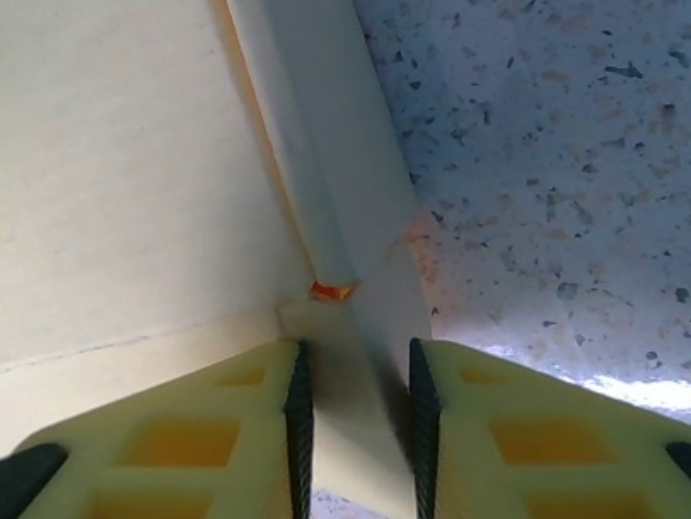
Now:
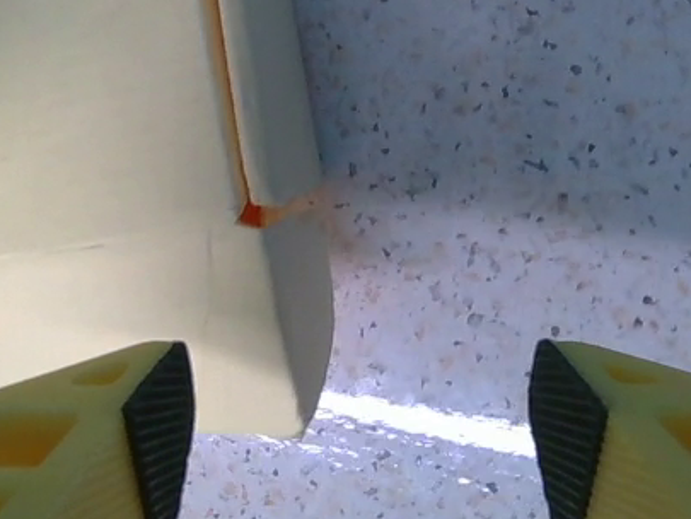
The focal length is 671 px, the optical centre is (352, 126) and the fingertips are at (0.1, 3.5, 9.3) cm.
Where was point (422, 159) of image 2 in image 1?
[466, 89]
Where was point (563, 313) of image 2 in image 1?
out of view
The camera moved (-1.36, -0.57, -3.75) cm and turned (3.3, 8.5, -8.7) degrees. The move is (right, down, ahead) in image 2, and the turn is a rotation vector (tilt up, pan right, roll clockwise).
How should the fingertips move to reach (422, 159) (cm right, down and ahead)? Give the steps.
Match in image 1: (466, 89)
Lens distortion: small
With the camera's turn undone = (466, 89) rotated by (-3.3, -8.5, 8.7) degrees = (367, 138)
Shift in x = 367 - 422 = -55 px
Pixels from centre = 367 - 352 = 15 px
Depth = (focal length * move right - pixels from centre * move ahead) / shift = (671 * (-1.36) - 15 * (-3.75)) / (-55) = (-912.56 - (-56.25)) / (-55) = -856.31 / (-55) = 15.6 cm
Right of the camera = (x - centre x) * depth / focal length = (422 - 352) * 15.6 / 671 = 1.6 cm
Down from the camera = (y - centre y) * depth / focal length = (159 - 126) * 15.6 / 671 = 0.8 cm
From the fingertips = (right, down, depth) - fingertips = (1.6, 0.8, 15.6) - (0.1, 3.5, 9.3) = (1.5, -2.7, 6.3) cm
Would closing now pinch that exact spot? no
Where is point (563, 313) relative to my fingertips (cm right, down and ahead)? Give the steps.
Match in image 1: out of view, so can't triangulate
Depth by eye ~ 15.0 cm
Right of the camera = (x - centre x) * depth / focal length = (563 - 352) * 15.0 / 671 = 4.7 cm
Down from the camera = (y - centre y) * depth / focal length = (313 - 126) * 15.0 / 671 = 4.2 cm
From the fingertips = (right, down, depth) - fingertips = (4.7, 4.2, 15.0) - (0.1, 3.5, 9.3) = (4.6, 0.7, 5.7) cm
Would closing now pinch that exact spot? no
